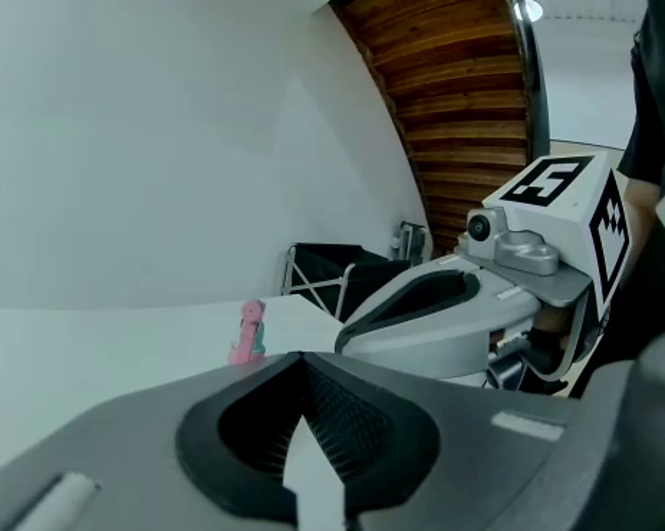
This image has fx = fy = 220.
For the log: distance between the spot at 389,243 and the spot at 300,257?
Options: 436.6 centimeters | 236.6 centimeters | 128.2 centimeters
128.2 centimeters
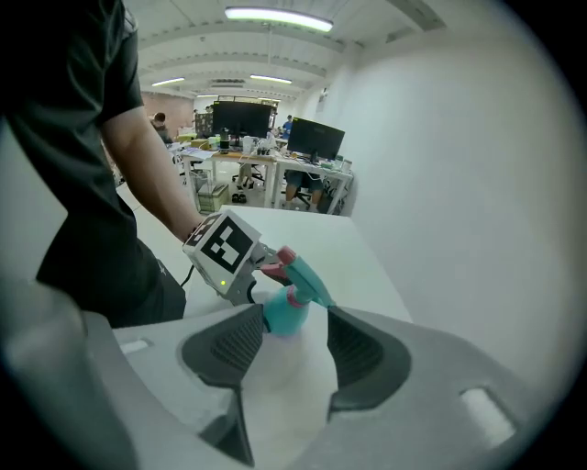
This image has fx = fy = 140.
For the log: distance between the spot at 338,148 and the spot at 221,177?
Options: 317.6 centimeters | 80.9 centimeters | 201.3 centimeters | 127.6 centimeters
201.3 centimeters
